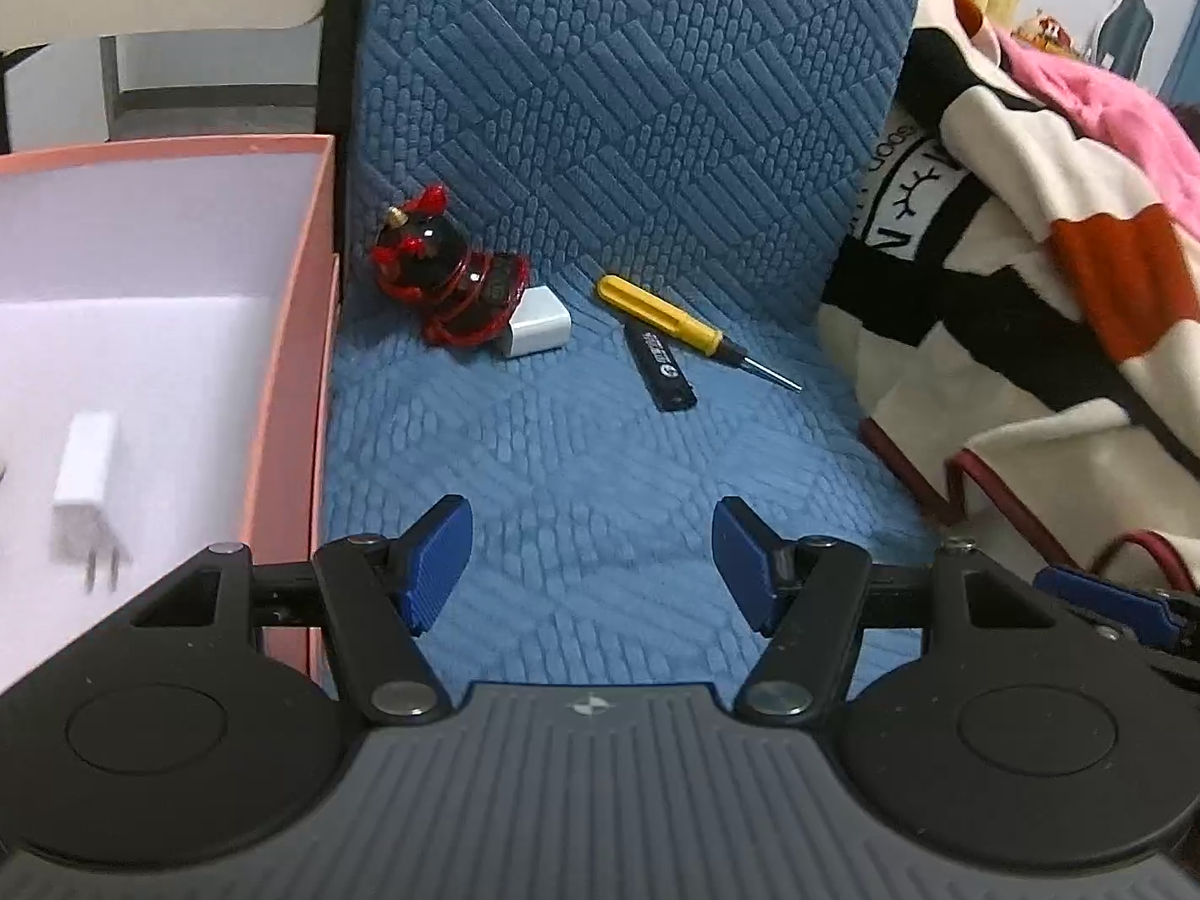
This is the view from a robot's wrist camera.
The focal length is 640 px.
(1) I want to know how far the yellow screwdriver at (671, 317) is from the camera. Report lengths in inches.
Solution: 17.9
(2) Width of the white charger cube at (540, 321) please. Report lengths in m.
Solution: 0.039
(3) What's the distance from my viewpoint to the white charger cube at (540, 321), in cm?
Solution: 40.9
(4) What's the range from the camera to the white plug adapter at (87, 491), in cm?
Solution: 20.5
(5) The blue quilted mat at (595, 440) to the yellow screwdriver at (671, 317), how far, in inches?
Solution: 4.9
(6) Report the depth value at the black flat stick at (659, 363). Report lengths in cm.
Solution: 43.1
